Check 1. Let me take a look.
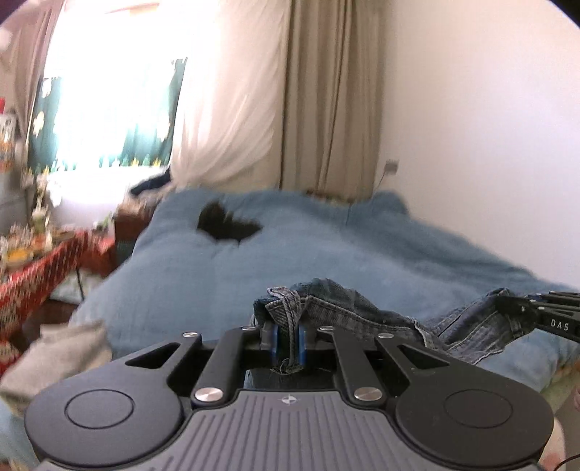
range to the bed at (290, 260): 0.9 metres
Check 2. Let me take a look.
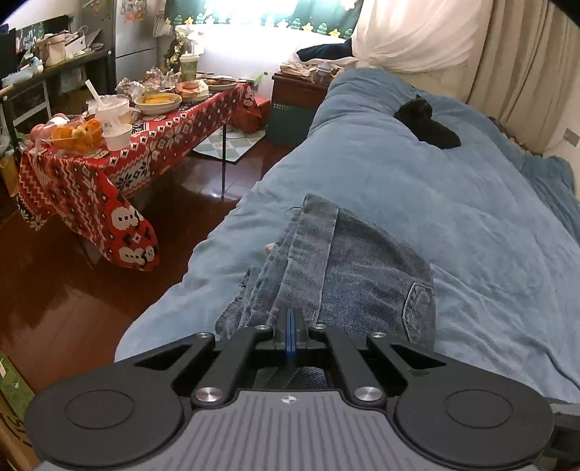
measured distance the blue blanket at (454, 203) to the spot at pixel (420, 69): 1.4 metres
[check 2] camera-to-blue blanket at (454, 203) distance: 0.6 metres
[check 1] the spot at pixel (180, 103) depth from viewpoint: 1.7 metres
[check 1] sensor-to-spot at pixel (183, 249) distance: 1.0 metres
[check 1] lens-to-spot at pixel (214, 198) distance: 1.7 metres
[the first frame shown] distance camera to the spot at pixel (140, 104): 1.7 metres
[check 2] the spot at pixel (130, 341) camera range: 0.3 metres
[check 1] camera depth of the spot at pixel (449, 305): 0.6 metres
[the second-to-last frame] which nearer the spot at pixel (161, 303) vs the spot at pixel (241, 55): The spot at pixel (161, 303)
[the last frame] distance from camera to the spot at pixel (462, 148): 0.9 metres
